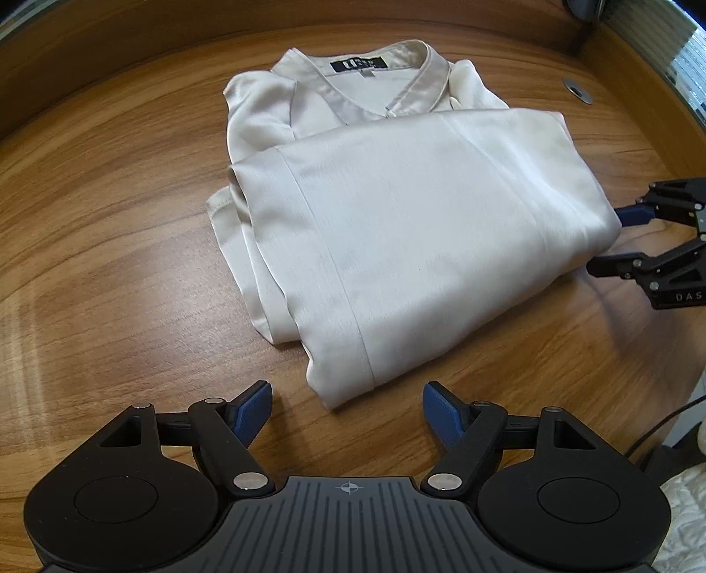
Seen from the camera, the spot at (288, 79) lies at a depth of 20.1 centimeters.
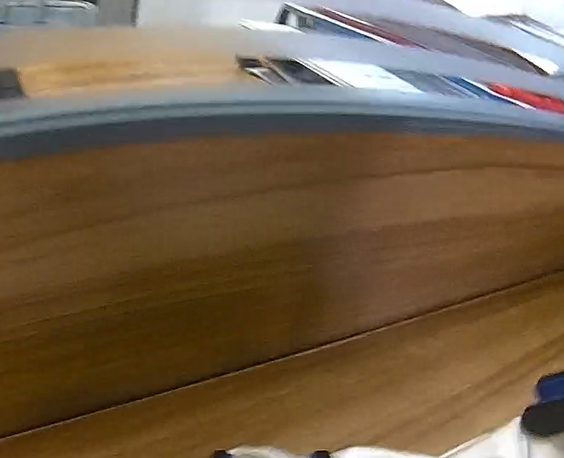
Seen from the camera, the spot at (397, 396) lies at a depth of 25.9 centimeters.
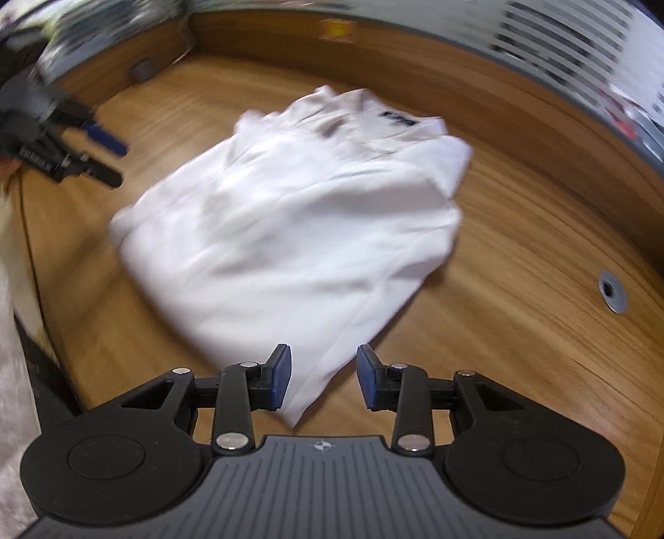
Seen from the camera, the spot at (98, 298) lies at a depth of 24.6 centimeters.
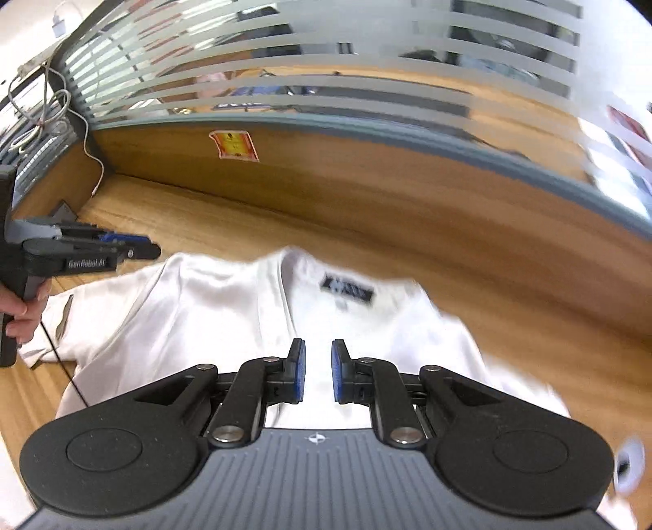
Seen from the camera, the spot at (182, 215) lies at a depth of 39.0 centimeters.
